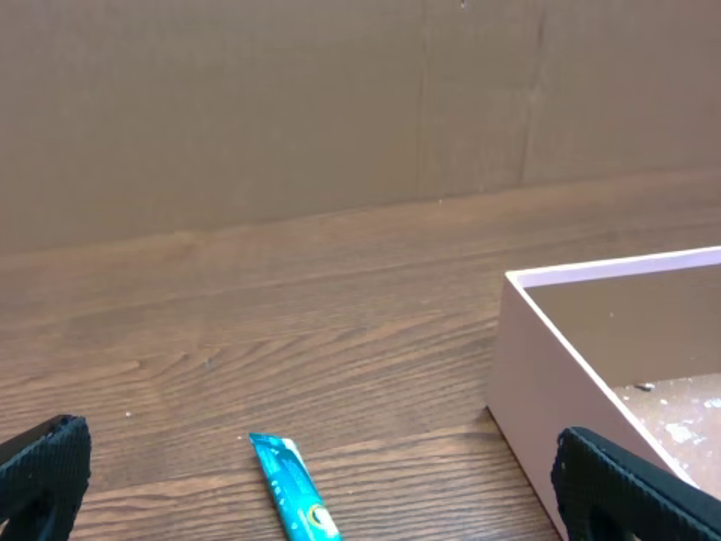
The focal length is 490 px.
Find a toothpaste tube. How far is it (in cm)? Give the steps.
Position in the image: (307, 519)
Opposite edges: (273, 498), (309, 479)
Span in pixels = sqrt((309 - 273)^2 + (498 - 479)^2) = 41 px
Physical span: about 2.1 cm
Distance = focal length * physical span / span in pixels = 490 * 2.1 / 41 = 25.1 cm
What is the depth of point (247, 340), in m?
0.404
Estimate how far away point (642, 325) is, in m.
0.300
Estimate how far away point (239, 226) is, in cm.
60.8
